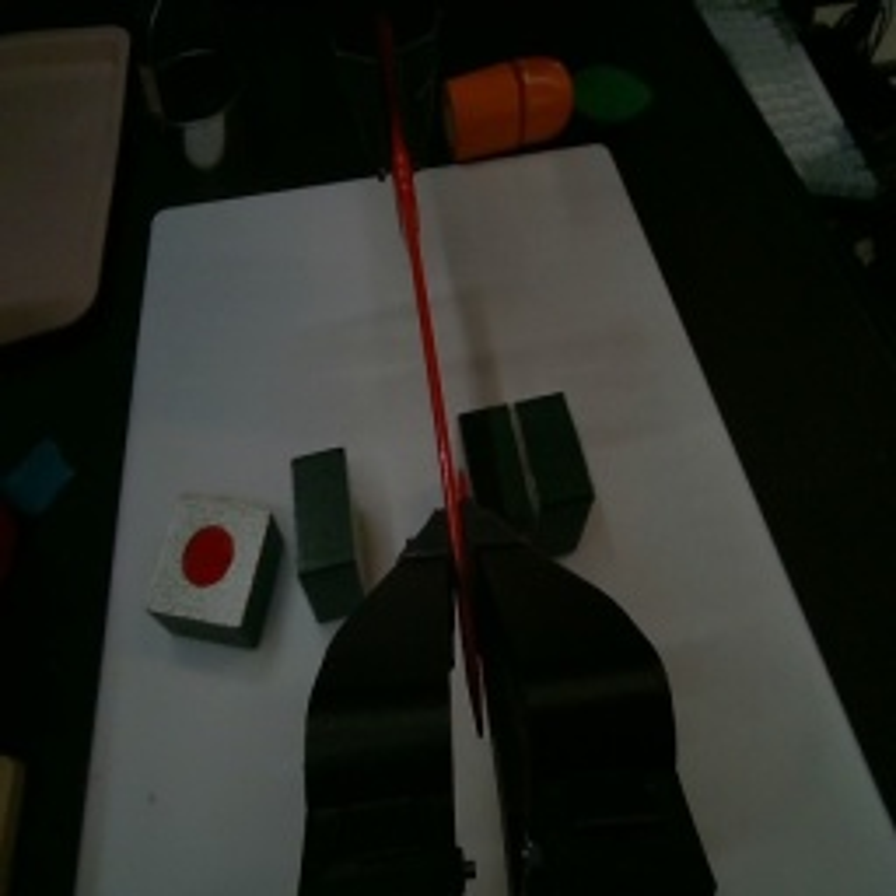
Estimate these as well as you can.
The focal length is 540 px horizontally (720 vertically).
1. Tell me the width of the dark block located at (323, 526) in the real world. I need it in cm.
1.8 cm.
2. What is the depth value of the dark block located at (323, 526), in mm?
186 mm.
